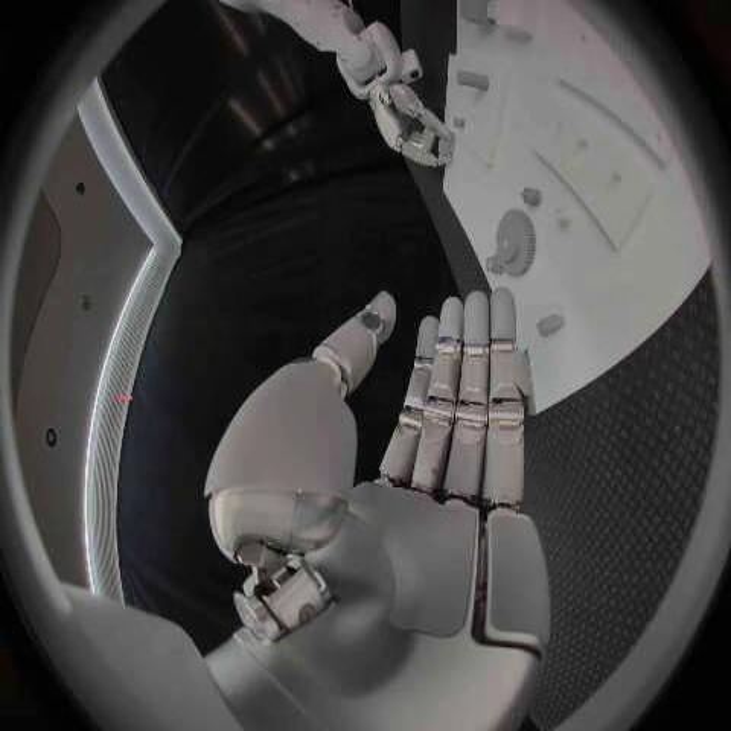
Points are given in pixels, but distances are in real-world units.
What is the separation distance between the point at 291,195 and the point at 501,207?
1230 millimetres

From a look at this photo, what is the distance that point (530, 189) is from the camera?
0.443ft

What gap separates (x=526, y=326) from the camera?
20.6 centimetres

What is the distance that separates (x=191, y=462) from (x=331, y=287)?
2.362 feet

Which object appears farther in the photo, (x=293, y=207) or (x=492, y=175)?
(x=293, y=207)

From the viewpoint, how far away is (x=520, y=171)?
0.481 feet

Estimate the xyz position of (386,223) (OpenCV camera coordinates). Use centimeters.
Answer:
(7.8, -53.3, 87.9)

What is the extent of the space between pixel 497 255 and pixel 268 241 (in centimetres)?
100.4

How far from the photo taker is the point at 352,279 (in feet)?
2.50

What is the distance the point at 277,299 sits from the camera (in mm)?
755

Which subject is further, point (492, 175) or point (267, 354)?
point (267, 354)

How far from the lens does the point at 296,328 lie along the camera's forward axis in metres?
0.70

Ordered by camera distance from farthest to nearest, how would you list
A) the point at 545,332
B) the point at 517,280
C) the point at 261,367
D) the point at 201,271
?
the point at 201,271 > the point at 261,367 > the point at 517,280 > the point at 545,332

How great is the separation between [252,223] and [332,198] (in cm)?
47.1

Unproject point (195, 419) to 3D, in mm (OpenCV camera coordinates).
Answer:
(-620, 149, 589)

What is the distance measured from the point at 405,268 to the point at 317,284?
1.127ft

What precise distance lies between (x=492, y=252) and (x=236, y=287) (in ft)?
3.14

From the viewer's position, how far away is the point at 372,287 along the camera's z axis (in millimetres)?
747

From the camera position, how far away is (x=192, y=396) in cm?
62.9

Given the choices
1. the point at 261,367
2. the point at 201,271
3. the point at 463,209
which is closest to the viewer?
the point at 463,209

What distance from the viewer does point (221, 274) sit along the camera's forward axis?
0.84m

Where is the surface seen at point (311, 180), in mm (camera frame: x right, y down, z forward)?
(-341, -888, 1027)

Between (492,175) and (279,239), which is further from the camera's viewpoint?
(279,239)
